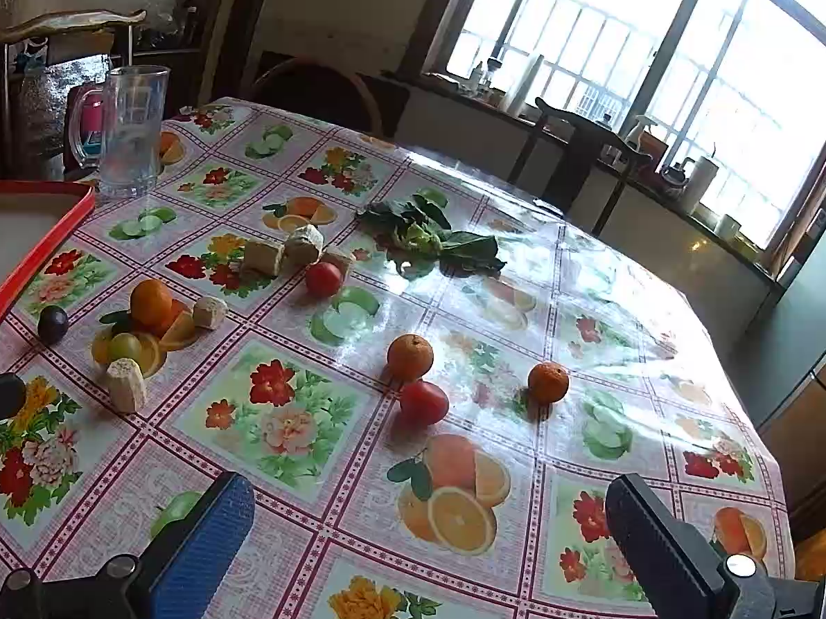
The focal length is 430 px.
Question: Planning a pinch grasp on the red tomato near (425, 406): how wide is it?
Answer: About 3 cm.

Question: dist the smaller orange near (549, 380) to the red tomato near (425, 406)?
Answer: I'd say 12 cm.

